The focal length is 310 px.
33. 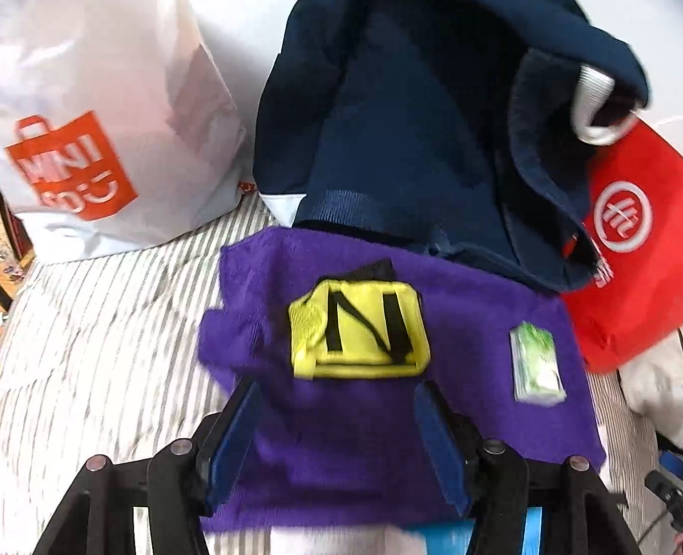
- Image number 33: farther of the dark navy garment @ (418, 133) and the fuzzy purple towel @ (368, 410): The dark navy garment
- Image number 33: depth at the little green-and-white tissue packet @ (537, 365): 24cm
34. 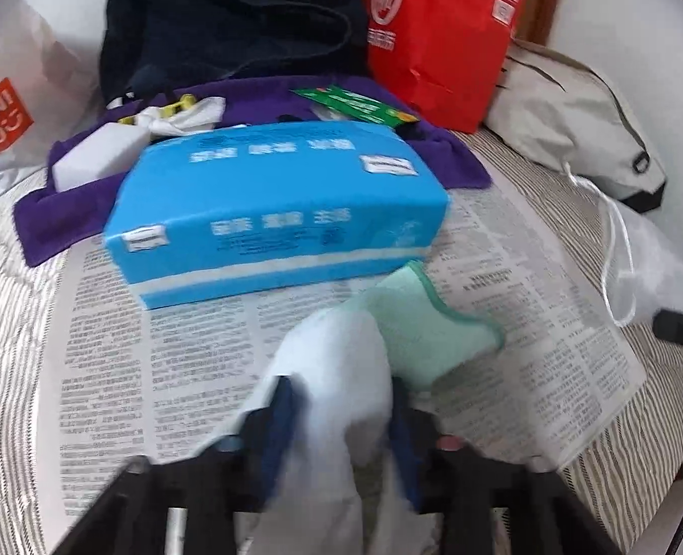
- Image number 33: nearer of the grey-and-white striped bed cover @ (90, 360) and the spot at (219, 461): The spot at (219, 461)
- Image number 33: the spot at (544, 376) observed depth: 23cm
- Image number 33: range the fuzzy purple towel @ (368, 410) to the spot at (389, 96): 27cm
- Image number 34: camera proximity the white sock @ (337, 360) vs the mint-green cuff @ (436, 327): The white sock
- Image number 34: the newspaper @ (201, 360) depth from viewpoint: 13cm
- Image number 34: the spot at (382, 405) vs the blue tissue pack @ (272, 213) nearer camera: The spot at (382, 405)
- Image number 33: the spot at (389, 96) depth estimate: 25cm
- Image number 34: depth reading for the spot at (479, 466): 6cm
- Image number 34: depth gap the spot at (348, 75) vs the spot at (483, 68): 6cm
